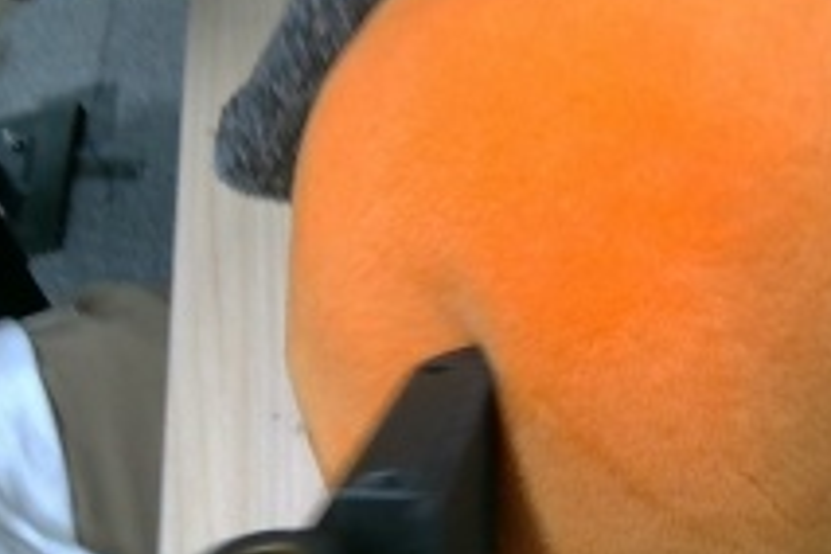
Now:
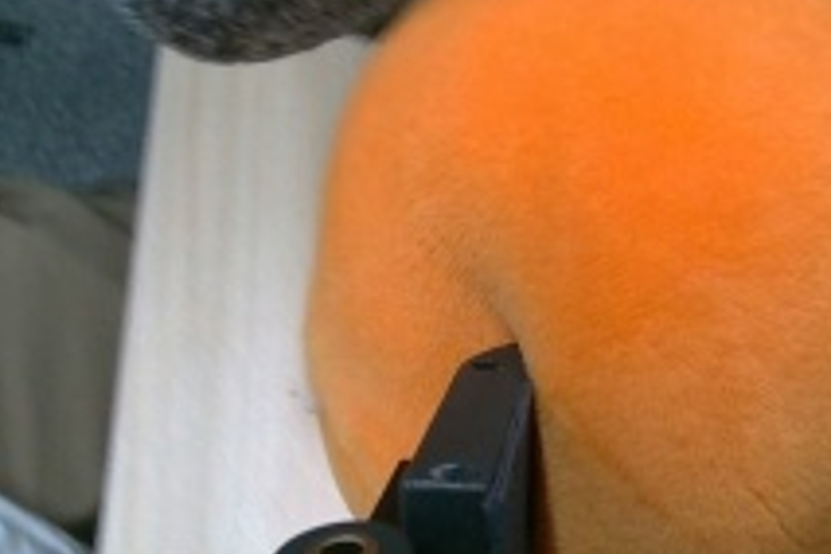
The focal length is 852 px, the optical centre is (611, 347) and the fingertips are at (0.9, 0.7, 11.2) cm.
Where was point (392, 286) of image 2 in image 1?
[349, 294]
